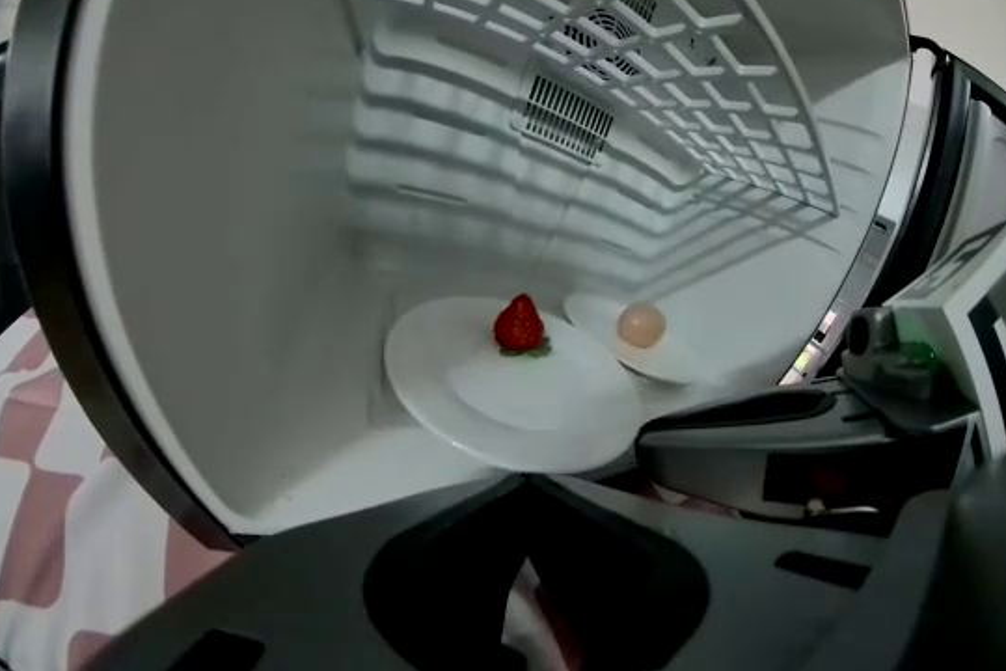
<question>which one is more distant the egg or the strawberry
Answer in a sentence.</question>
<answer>Between the egg and the strawberry, the greater distance from the camera belongs to the egg.</answer>
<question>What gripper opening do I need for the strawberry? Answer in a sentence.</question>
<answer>The estimated width of the strawberry is 2.8cm.</answer>
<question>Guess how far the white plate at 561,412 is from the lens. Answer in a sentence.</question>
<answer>The range from the camera to the white plate at 561,412 is 14.8cm.</answer>
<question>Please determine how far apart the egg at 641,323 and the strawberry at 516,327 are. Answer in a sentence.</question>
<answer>The 3D distance between the egg at 641,323 and the strawberry at 516,327 comes to 14.4cm.</answer>
